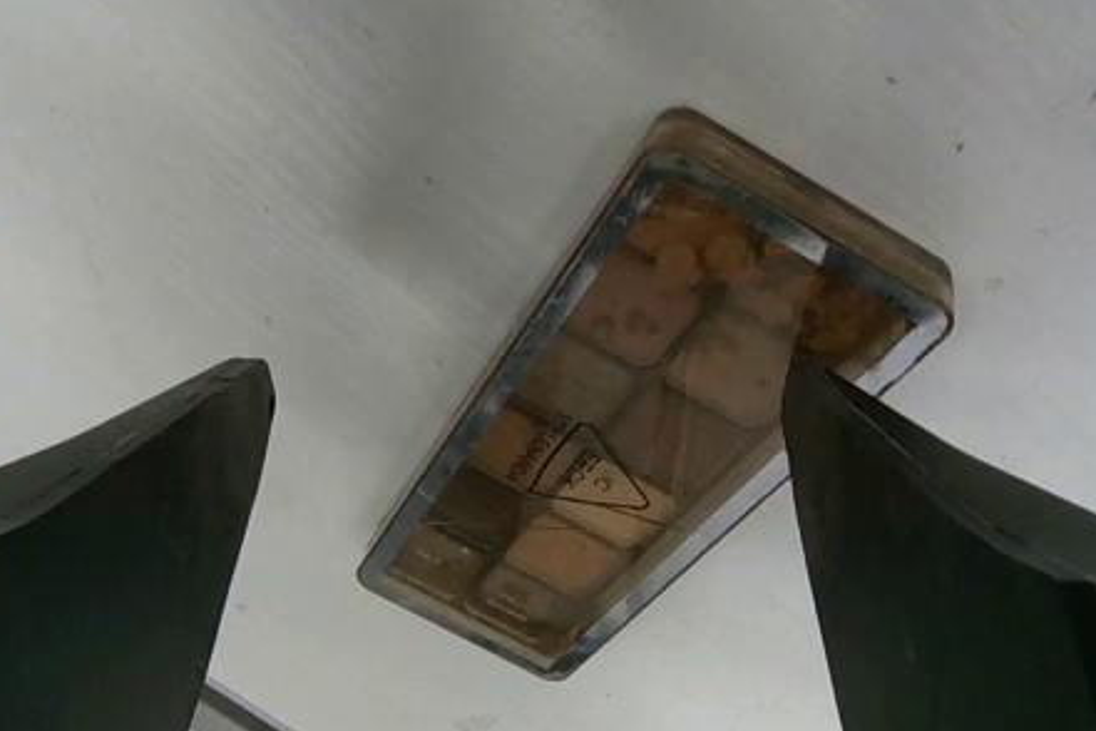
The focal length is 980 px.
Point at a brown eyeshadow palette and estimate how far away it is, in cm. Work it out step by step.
Position in the image: (612, 443)
Opposite edges: (518, 331), (761, 496)
Span in pixels = sqrt((761 - 518)**2 + (496 - 331)**2) = 294 px
Real span ~ 5.3 cm
Distance = focal length * real span / span in pixels = 980 * 5.3 / 294 = 17.7 cm
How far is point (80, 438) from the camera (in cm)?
10.7
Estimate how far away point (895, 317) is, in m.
0.15
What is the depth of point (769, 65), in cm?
13.2
